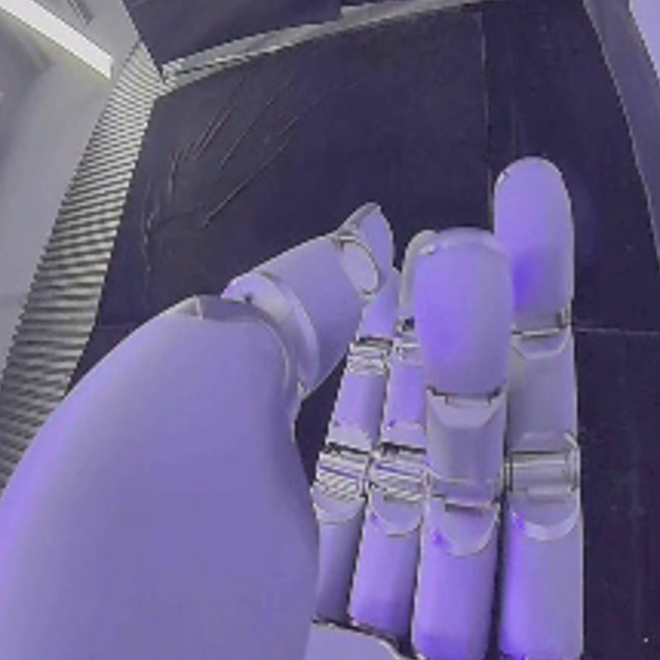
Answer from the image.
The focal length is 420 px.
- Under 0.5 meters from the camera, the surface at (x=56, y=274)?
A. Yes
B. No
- B
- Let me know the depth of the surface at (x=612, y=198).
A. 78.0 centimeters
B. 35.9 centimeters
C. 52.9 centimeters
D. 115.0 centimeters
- A
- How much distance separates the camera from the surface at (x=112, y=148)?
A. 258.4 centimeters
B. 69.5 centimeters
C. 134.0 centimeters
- C
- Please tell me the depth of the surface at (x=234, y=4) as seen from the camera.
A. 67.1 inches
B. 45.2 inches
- B
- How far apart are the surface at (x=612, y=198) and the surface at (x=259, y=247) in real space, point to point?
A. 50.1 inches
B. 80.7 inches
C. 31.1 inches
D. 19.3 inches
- C
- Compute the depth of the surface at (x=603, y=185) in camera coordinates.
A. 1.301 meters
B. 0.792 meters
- B
